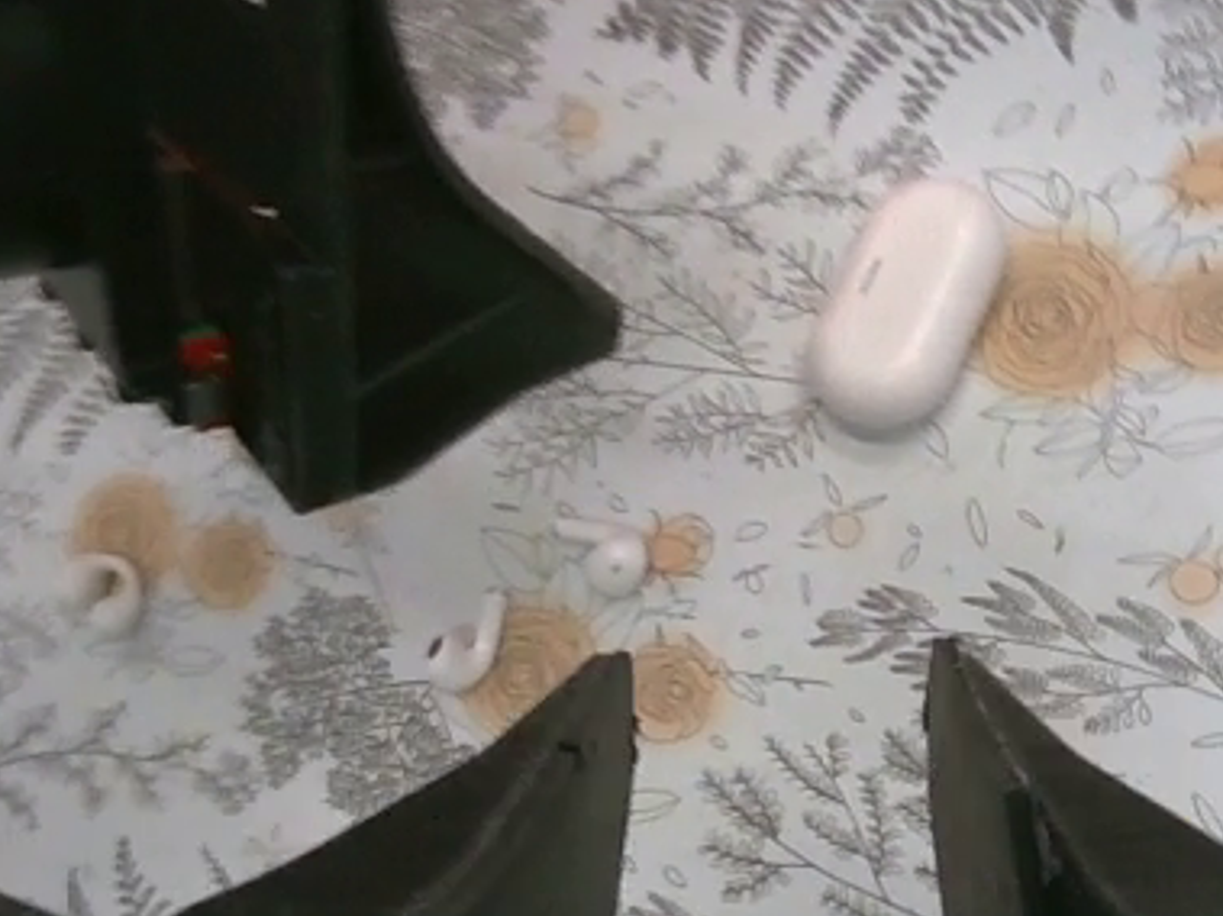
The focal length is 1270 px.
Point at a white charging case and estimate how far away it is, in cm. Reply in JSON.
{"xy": [914, 282], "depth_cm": 31.8}
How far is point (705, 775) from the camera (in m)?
0.336
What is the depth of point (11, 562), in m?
0.404
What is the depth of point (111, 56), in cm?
18.9
